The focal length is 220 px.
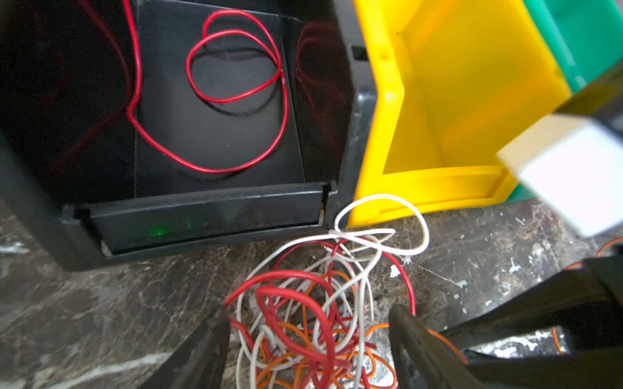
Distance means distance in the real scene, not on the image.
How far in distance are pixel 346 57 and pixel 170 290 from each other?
133mm

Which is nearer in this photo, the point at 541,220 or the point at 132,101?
the point at 132,101

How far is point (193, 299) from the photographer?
0.12m

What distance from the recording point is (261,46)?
164 millimetres

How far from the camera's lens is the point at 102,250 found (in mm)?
83

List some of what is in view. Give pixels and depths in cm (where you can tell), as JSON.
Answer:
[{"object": "cables", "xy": [313, 320]}, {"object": "black bin", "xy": [201, 216], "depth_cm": 9.1}, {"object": "yellow bin", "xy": [438, 188], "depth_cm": 12.6}]

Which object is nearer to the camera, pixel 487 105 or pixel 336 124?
pixel 336 124

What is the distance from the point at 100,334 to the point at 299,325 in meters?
0.10

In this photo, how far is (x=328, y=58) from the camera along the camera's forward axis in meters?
0.10

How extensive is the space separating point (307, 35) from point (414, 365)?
5.84 inches

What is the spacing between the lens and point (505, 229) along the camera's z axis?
0.19 meters

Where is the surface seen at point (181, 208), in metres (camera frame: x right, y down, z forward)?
(-0.051, 0.005, 0.087)

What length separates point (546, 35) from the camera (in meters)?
0.12

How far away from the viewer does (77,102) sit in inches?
3.29

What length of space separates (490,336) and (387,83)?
0.13 metres

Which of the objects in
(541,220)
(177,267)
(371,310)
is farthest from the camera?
(541,220)

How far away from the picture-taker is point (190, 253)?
0.399 feet

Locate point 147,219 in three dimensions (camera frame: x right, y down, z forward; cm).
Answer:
(-6.2, 0.9, 8.5)
